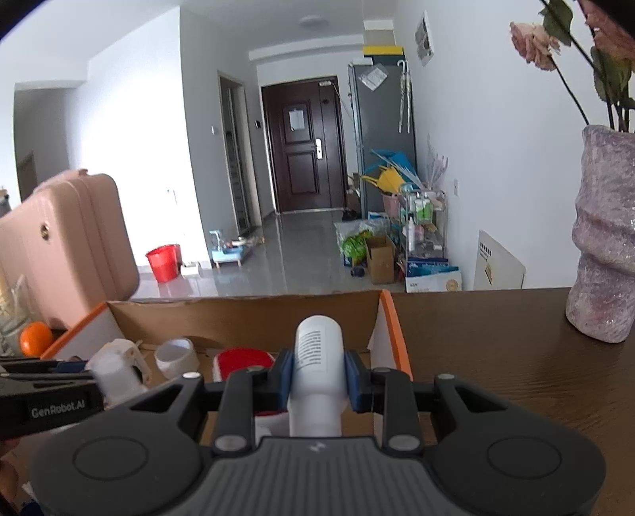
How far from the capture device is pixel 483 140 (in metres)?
1.004

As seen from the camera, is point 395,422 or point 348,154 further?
point 348,154

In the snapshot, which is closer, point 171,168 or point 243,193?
point 171,168

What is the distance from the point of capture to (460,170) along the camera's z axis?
4.480ft

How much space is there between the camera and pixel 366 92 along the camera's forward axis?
230.0cm

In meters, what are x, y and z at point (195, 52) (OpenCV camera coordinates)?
(-1.242, -2.371, 2.075)

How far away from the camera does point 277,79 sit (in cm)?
372.7

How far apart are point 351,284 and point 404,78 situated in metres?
2.004

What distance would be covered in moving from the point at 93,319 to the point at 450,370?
15.58 inches

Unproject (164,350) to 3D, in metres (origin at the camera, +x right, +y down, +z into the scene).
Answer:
(-0.166, 0.068, 0.282)

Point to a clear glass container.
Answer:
(8, 313)

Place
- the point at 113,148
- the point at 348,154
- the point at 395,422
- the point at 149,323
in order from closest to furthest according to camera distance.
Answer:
1. the point at 395,422
2. the point at 149,323
3. the point at 113,148
4. the point at 348,154

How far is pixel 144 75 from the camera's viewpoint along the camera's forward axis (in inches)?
75.90

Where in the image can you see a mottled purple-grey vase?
(603, 237)

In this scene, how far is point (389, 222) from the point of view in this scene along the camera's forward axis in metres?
2.415

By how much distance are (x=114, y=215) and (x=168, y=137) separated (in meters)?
2.479

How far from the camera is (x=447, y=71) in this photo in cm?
120.2

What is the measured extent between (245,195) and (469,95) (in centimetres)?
314.1

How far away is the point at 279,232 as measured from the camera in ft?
12.373
